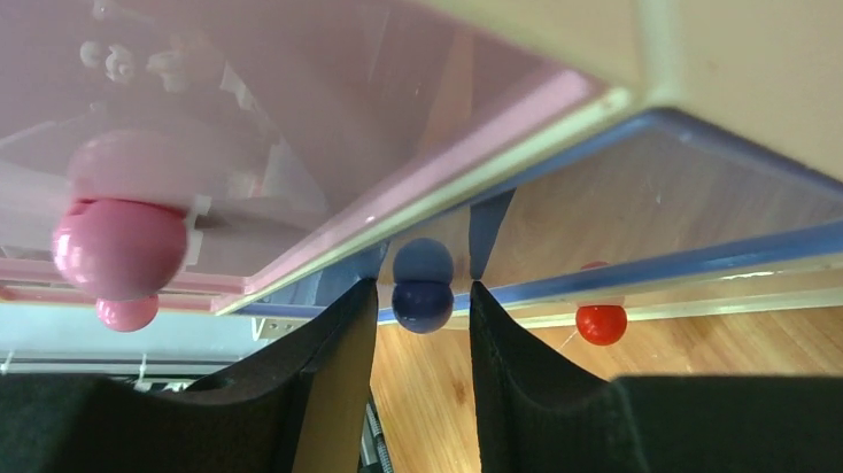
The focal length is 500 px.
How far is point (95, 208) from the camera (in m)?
0.076
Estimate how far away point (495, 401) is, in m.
0.076
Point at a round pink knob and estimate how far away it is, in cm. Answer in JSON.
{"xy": [120, 238], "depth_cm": 7.5}
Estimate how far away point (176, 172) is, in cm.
7.2
